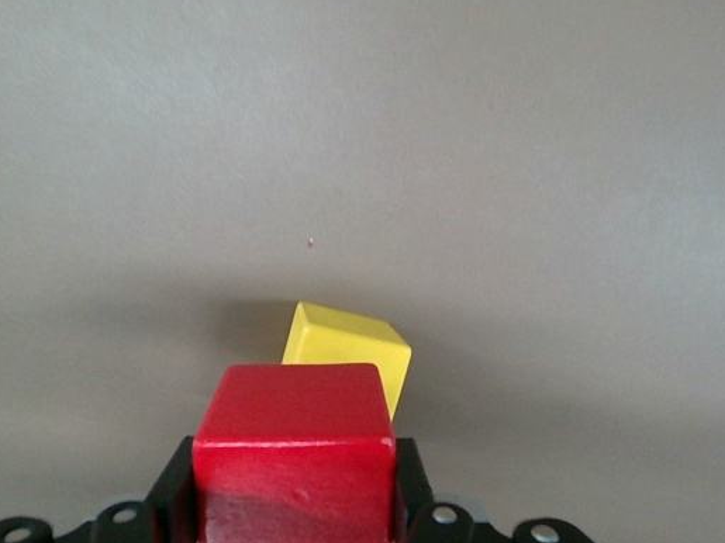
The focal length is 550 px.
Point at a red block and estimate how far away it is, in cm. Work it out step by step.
Position in the image: (294, 478)
Edges: (194, 478), (394, 478)
Apparent size = 394 - 194 = 200 px
Real size ~ 4.9 cm
Depth = focal length * real size / apparent size = 550 * 4.9 / 200 = 13.5 cm
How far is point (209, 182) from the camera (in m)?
0.264
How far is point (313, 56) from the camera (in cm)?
26.2
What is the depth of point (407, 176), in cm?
27.5
